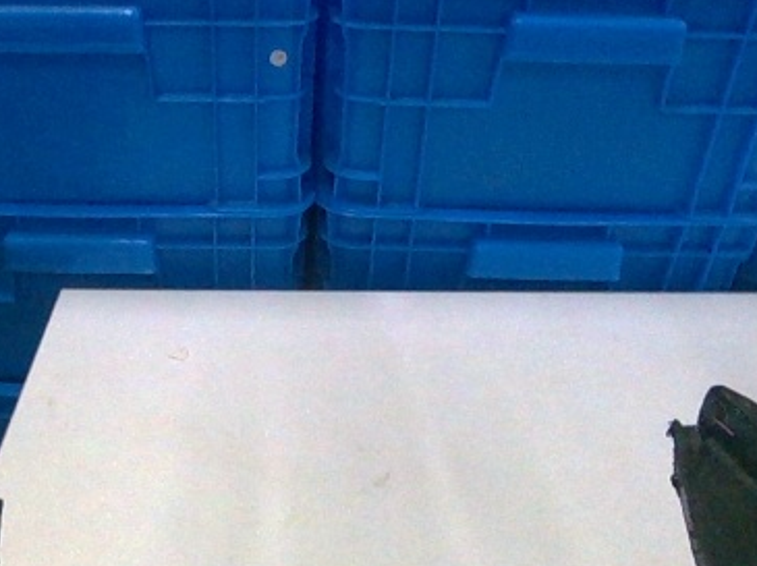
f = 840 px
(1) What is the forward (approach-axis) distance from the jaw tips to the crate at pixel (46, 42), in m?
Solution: Looks like 0.408 m.
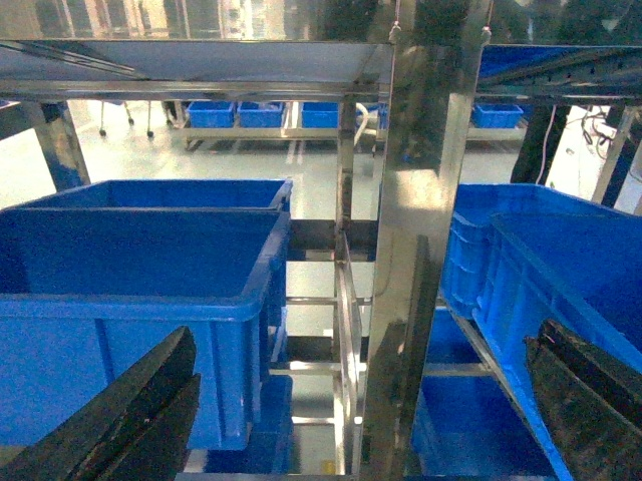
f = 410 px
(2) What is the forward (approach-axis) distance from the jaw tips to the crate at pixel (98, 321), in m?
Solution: Looks like 0.191 m.
